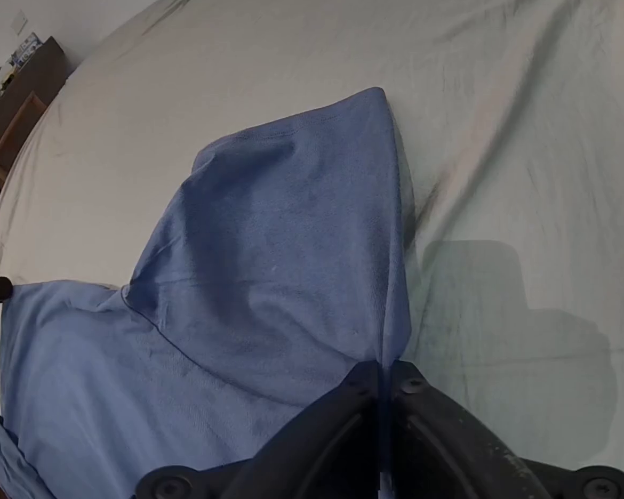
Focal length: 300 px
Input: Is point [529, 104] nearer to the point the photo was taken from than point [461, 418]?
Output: No.
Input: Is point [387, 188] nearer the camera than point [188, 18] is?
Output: Yes.
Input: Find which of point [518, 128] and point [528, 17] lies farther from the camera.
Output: Point [528, 17] sits farther back.
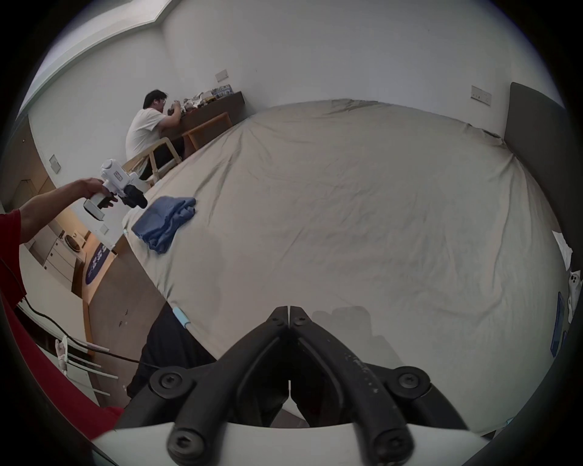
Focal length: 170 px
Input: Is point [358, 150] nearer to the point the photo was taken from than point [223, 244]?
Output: No.
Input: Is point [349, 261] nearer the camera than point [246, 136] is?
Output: Yes.
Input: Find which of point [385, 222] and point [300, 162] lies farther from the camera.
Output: Point [300, 162] sits farther back.
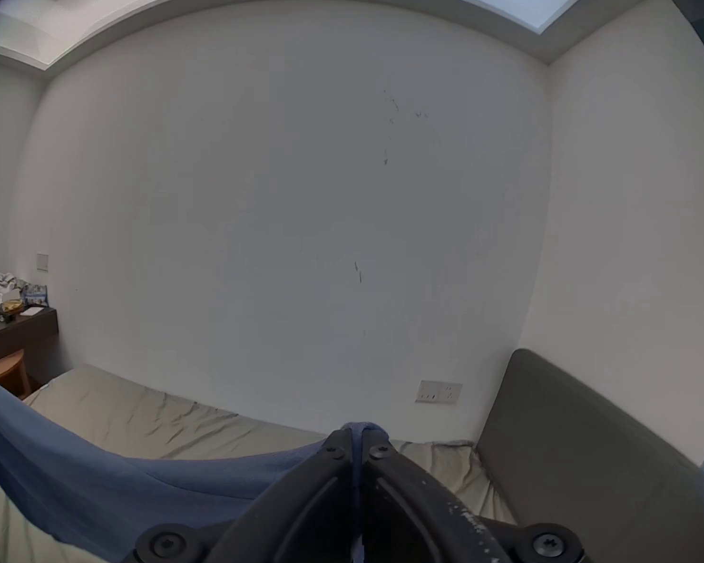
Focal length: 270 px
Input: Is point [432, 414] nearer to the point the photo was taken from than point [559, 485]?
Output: No.
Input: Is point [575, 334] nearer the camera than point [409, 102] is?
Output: Yes.
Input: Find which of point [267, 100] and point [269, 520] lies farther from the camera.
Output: Point [267, 100] sits farther back.
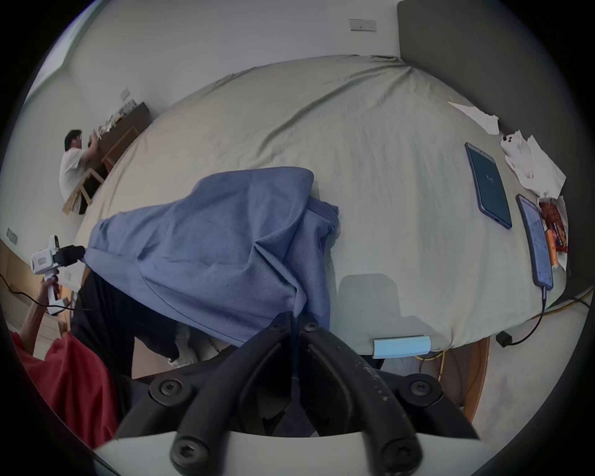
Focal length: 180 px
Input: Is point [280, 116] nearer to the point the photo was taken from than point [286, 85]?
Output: Yes.
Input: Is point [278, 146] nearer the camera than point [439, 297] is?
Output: No.
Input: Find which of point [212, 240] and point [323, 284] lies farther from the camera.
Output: Point [212, 240] sits farther back.
